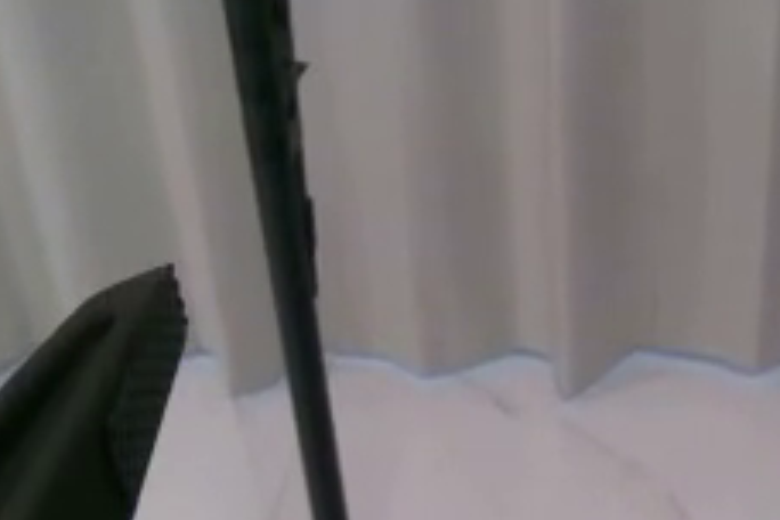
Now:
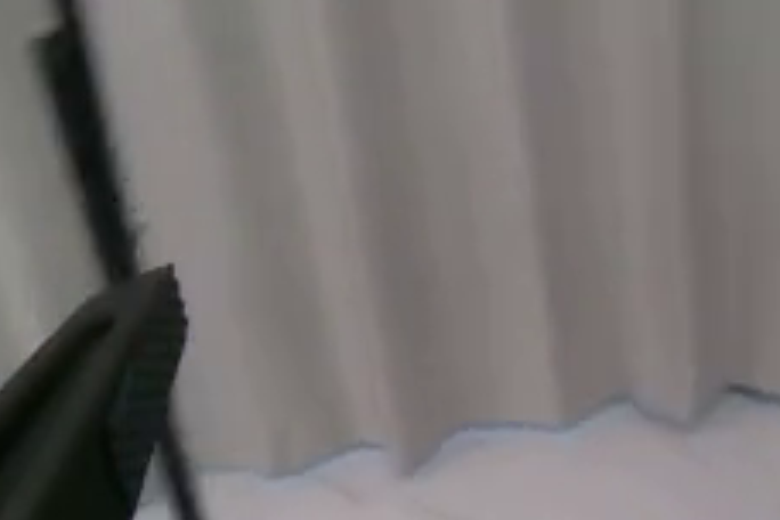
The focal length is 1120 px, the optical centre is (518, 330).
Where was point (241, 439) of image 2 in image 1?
[389, 327]
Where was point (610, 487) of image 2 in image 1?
out of view
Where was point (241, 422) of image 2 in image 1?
[396, 308]
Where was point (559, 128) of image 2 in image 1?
out of view
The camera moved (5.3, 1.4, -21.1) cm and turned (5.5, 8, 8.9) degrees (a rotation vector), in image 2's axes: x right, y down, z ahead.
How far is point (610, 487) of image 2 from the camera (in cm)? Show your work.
Match in image 1: out of view, so can't triangulate
Depth by eye: about 150.4 cm
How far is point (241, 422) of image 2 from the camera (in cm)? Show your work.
Match in image 1: (396, 308)
Lens distortion: small
Without the rotation = (396, 308) rotated by (-5.5, -8, -8.9) degrees = (241, 448)
Disparity in y = 448 - 422 = 26 px
Pixels from centre = 448 - 330 = 118 px
Depth = (focal length * move down - pixels from centre * move ahead) / disparity = (1120 * 1.4 - 118 * (-21.1)) / 26 = (1568 - (-2489.8)) / 26 = 4057.8 / 26 = 156.1 cm
